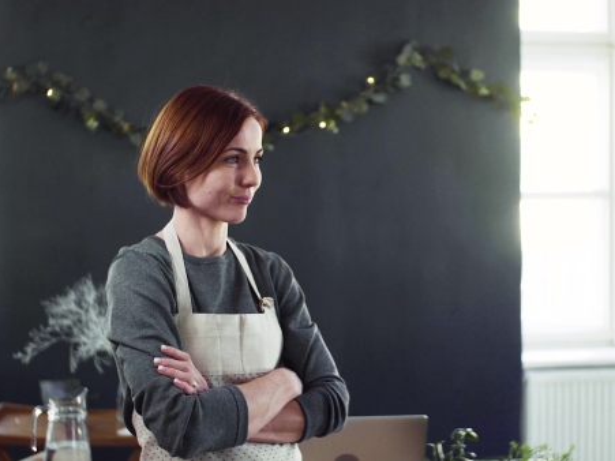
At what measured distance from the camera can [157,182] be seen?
1778mm

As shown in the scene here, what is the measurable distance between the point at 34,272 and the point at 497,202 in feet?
6.92

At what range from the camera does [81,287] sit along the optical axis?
4.17 m

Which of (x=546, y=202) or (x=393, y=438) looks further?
(x=546, y=202)

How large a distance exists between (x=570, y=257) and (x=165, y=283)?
11.7ft

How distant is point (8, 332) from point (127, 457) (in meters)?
0.75

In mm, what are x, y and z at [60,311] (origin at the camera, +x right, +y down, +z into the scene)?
(-1079, 355, 4186)

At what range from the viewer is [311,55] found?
14.0 feet

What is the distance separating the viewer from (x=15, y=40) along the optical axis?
163 inches

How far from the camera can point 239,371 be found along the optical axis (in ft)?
5.93

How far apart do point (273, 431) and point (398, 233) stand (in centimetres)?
260

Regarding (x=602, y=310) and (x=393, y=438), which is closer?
(x=393, y=438)

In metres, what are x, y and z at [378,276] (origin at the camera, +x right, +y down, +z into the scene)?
(0.32, 0.21, 4.33)

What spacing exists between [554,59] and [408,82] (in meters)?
1.06

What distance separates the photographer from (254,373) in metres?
1.82

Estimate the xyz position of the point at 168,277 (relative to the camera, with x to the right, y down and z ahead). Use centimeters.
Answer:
(-26, 9, 177)

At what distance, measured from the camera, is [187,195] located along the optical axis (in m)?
1.77

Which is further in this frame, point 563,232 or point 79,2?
point 563,232

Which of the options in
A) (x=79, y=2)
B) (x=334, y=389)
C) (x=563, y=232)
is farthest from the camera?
(x=563, y=232)

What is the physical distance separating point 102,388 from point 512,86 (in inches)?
90.6

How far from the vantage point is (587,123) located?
4939mm

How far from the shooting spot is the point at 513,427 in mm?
4440

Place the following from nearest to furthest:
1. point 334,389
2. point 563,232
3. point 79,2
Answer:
point 334,389
point 79,2
point 563,232
